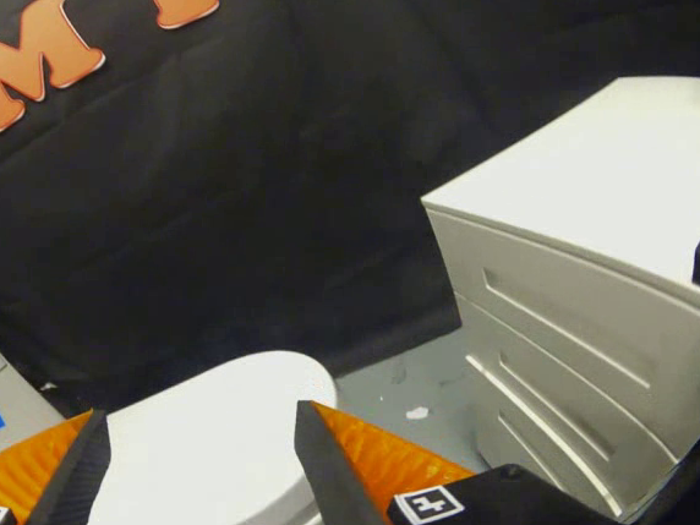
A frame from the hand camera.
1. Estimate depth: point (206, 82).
85.5 cm.
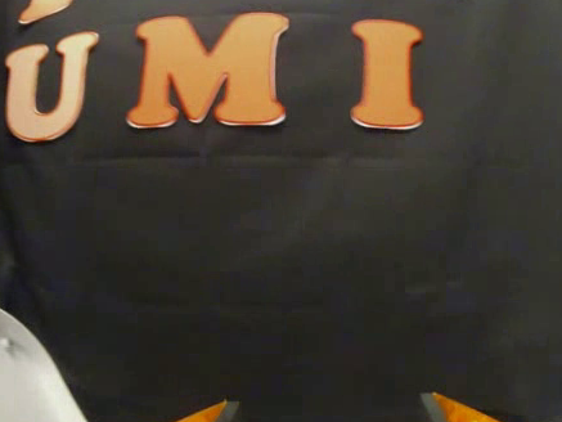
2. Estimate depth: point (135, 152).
104.3 cm.
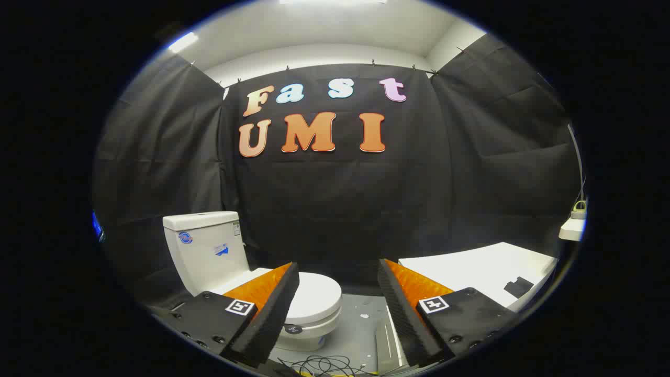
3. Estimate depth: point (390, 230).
108.7 cm.
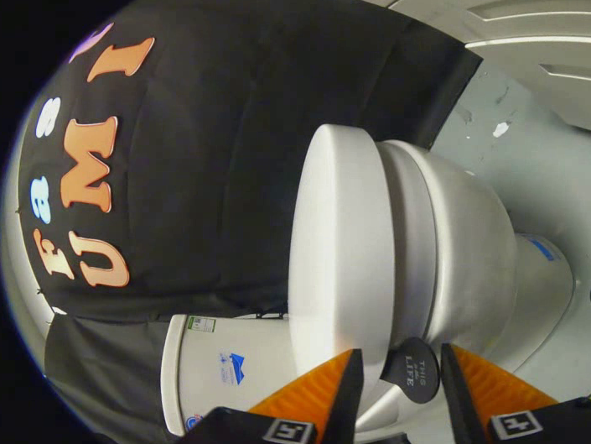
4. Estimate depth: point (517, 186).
40.1 cm.
